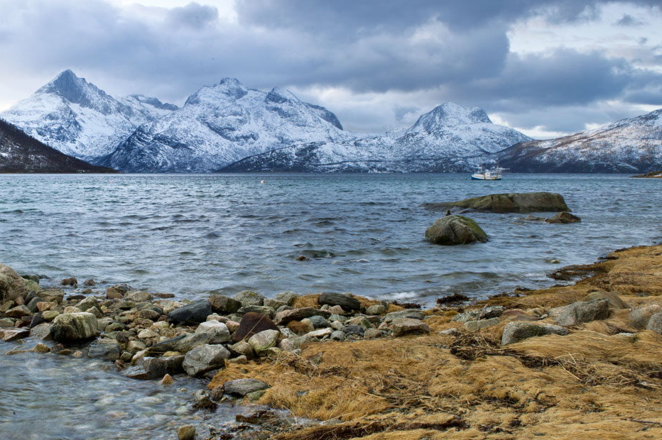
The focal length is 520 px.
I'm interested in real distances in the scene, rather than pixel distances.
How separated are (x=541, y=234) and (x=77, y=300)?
23189 millimetres

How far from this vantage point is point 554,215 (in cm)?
3768

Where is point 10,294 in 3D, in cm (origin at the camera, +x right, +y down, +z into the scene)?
(-733, 170, 1113)

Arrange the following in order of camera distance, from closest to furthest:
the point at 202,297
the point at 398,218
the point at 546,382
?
the point at 546,382 < the point at 202,297 < the point at 398,218

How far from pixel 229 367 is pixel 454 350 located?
11.2ft

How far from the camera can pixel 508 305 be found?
1183cm

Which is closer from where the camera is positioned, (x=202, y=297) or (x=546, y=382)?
(x=546, y=382)

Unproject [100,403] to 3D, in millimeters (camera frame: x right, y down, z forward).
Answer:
(-3012, 2402, 6377)

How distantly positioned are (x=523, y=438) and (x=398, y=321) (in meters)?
4.62

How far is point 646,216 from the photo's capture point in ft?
128

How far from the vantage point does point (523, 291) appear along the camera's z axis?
551 inches

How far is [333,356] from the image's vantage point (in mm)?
7951

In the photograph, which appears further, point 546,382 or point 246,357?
point 246,357

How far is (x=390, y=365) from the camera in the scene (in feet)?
24.5

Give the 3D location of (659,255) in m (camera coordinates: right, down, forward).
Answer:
(10.84, 1.24, 18.26)

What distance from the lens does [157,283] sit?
14392 millimetres

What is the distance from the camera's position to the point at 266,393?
666cm

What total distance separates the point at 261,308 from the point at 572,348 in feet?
20.4

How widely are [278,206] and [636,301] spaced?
120 feet

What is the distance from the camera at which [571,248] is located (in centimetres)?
2292

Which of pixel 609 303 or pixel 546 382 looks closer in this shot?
pixel 546 382

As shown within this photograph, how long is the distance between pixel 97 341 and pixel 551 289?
428 inches

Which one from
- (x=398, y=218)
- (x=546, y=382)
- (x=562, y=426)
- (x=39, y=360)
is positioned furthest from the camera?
(x=398, y=218)
